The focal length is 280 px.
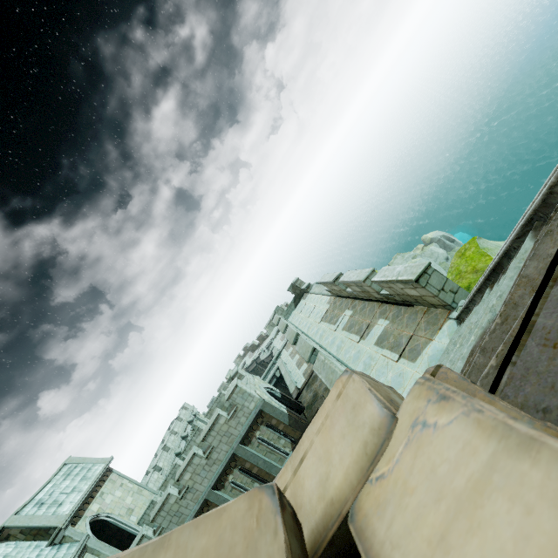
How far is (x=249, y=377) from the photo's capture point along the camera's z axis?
21.0 meters

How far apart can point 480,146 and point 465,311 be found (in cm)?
9554

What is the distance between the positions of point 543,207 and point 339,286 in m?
10.4

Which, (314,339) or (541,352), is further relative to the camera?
(314,339)

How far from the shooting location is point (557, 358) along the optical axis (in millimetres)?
858

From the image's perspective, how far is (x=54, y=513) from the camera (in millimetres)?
17625

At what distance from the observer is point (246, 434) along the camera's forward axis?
1816 centimetres

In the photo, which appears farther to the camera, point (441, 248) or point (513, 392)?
point (441, 248)

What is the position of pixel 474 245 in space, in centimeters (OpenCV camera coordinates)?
(598, -103, 852)

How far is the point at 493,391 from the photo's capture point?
3.31 feet

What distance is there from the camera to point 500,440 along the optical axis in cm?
43

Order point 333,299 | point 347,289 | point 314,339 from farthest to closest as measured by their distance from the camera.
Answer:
point 333,299
point 314,339
point 347,289

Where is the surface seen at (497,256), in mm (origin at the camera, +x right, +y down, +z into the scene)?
(2994, -305, 3824)

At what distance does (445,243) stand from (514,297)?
48.3 meters

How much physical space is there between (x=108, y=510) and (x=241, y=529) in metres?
27.9

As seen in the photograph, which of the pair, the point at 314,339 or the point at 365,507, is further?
the point at 314,339

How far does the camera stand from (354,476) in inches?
25.2

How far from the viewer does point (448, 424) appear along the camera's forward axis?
514 mm

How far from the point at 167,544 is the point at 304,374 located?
27.4 metres

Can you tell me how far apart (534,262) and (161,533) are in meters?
23.7

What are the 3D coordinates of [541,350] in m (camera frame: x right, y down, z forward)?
(0.86, 0.24, 0.91)

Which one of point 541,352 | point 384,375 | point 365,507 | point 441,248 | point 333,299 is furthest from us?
point 441,248

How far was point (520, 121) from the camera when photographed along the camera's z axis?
68.7 m
